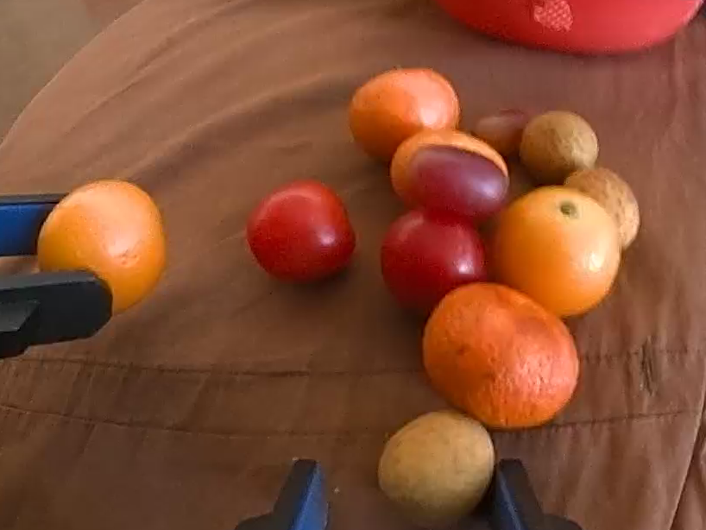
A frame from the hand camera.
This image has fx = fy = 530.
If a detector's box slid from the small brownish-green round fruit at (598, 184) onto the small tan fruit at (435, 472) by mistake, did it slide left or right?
Left
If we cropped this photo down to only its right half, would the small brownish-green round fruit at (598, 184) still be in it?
Yes
